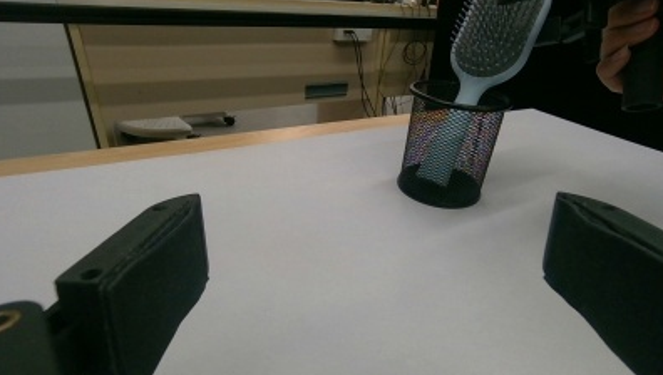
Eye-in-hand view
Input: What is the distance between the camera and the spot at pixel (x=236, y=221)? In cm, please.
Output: 29.6 cm
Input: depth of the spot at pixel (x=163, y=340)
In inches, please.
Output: 2.9 in
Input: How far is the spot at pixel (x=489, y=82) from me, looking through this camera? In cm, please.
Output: 32.7 cm
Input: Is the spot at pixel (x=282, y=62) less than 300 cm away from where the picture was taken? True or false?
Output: true
